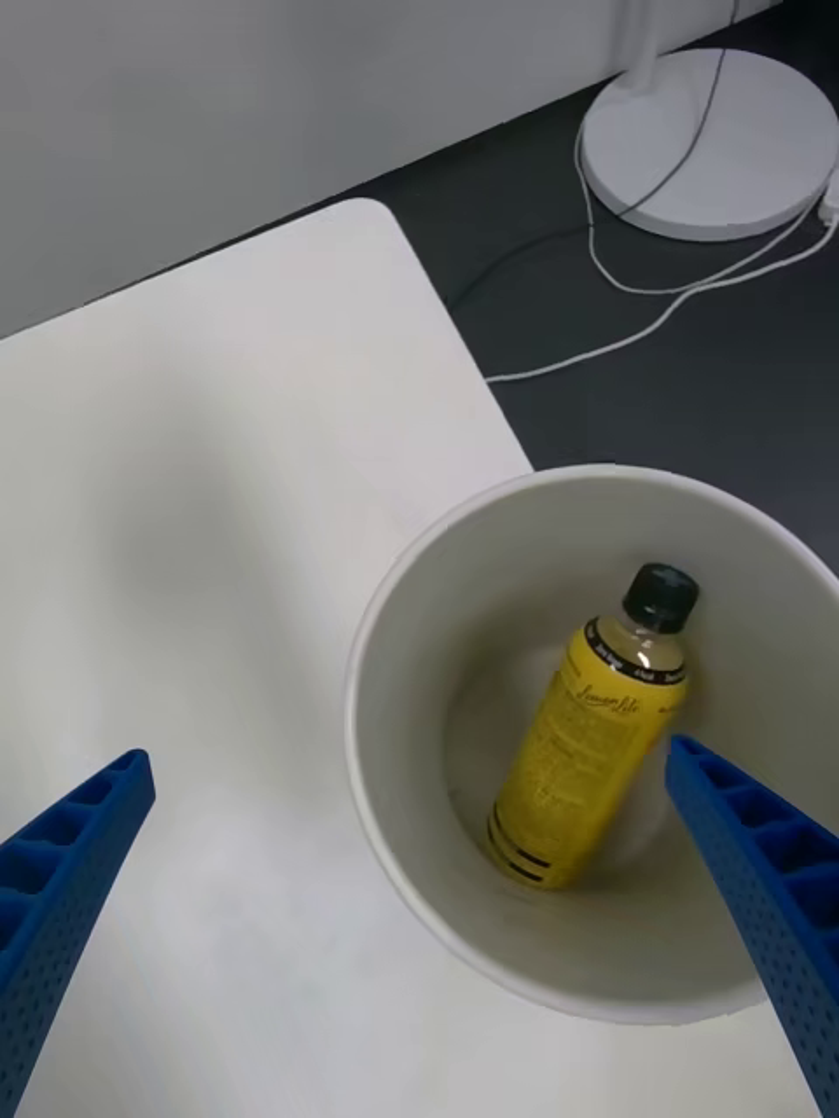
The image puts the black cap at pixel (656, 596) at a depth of 32.8 centimeters.
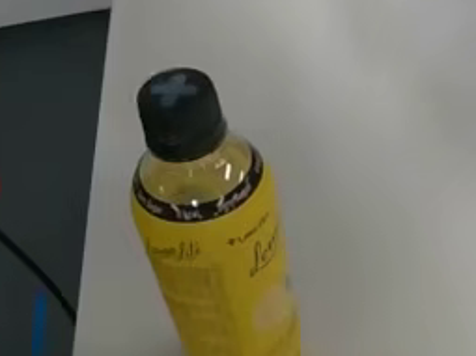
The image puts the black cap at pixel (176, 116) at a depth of 26.8 centimeters.
